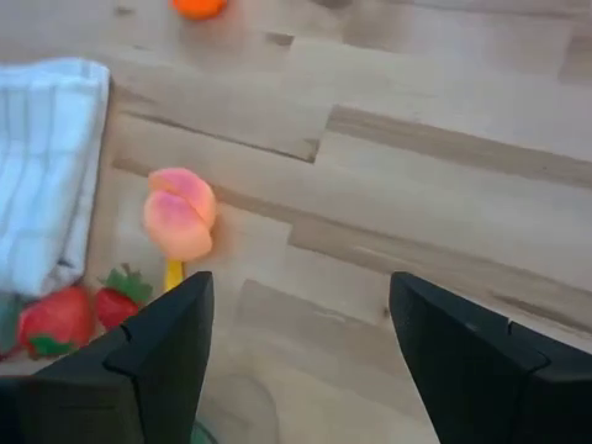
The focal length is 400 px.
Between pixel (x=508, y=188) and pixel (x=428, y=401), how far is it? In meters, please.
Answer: around 0.195 m
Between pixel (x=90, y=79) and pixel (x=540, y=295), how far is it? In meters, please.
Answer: around 0.330 m
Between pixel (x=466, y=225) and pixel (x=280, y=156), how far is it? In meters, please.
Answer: around 0.128 m
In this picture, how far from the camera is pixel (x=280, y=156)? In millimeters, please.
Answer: around 280 mm
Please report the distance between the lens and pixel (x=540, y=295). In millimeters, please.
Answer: around 235 mm
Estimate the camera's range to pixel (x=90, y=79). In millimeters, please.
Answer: around 287 mm
